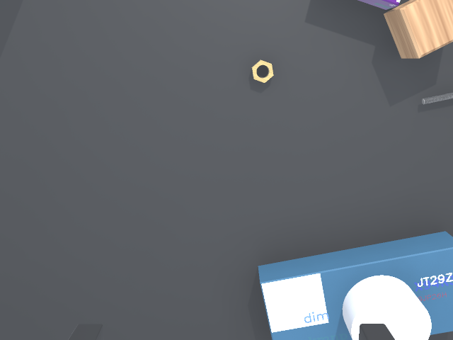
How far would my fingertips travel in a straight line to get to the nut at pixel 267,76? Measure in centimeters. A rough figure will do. I'd put it at 17 centimeters.
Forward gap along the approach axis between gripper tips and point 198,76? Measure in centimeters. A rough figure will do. Approximately 15 centimeters.
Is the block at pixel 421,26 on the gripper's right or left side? Right.
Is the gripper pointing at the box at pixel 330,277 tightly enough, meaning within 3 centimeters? no
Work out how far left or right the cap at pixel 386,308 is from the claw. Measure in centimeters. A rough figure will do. 10 centimeters to the right, more or less.
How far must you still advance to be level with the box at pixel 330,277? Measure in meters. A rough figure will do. About 0.13 meters.
